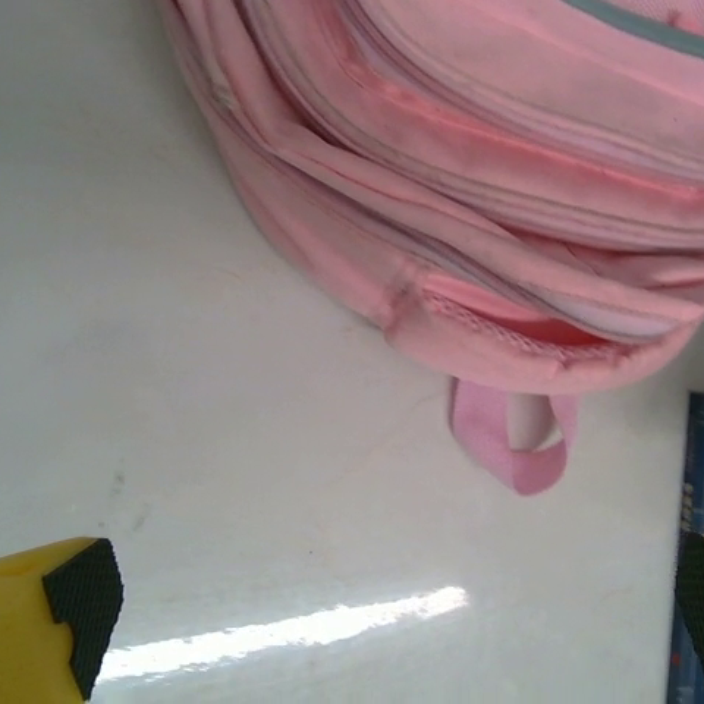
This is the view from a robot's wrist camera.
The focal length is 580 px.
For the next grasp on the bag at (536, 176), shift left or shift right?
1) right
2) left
1
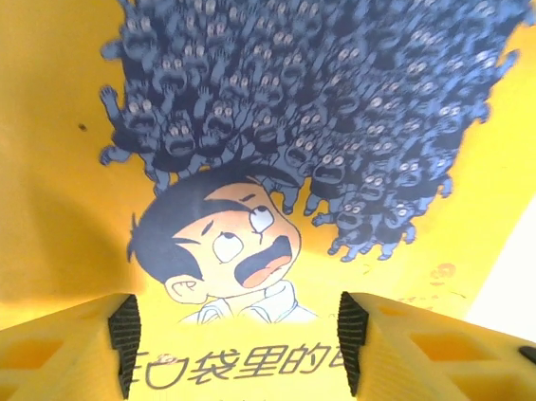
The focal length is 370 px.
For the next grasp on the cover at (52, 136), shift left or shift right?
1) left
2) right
1
